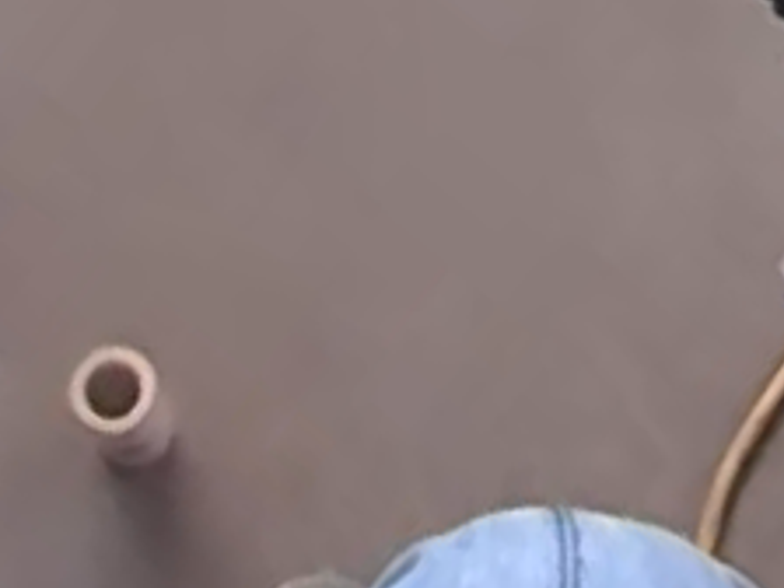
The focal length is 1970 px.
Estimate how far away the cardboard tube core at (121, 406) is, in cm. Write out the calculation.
Edge pixels: (122, 345), (122, 467)
True span ≈ 5.3 cm
Apparent span = 467 - 345 = 122 px
Depth = focal length × true span / apparent span = 1970 × 5.3 / 122 = 85.6 cm
